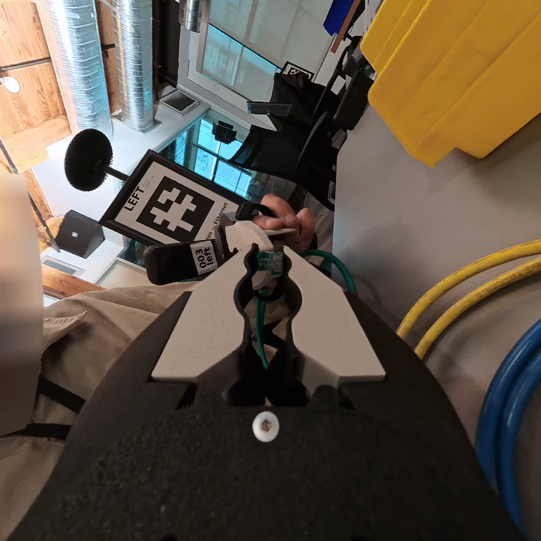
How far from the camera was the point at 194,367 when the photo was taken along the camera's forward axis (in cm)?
6.6

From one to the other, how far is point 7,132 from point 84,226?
125.6 cm

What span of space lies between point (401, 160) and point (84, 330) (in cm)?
53.9

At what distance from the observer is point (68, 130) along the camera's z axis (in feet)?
9.407

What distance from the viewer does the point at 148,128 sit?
3.453 metres

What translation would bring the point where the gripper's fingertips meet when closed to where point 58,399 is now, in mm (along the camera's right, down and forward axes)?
(-274, 183, 142)

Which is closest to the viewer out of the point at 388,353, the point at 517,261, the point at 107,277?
the point at 388,353

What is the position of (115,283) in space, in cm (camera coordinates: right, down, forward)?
(-248.3, 21.4, 362.6)

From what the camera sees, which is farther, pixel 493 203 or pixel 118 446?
pixel 493 203

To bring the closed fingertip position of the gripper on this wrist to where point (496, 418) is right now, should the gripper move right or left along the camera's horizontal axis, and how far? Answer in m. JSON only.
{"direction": "right", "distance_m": 0.099}

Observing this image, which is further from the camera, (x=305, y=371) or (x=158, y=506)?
(x=305, y=371)

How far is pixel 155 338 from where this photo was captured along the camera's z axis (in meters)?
0.075

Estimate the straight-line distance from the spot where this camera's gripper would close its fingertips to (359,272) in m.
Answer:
0.150

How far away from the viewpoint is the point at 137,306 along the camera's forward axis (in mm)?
447

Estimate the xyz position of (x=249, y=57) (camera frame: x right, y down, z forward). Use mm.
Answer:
(-386, -3860, 4121)

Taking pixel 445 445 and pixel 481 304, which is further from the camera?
pixel 481 304

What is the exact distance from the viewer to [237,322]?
0.080 m

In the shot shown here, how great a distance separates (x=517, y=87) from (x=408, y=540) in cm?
21.8

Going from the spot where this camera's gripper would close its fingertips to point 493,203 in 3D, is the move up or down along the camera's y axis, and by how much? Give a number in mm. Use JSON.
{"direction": "up", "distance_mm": 28}

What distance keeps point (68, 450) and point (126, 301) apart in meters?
0.466

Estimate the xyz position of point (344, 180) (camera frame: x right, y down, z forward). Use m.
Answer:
(0.147, -0.179, 0.450)

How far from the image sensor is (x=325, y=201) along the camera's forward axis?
3.952 feet

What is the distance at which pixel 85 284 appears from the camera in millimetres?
2124

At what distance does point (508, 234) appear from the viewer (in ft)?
0.434

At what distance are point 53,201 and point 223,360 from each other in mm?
4555

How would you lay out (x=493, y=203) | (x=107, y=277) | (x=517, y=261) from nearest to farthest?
(x=517, y=261) → (x=493, y=203) → (x=107, y=277)

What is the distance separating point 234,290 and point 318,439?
0.060 meters
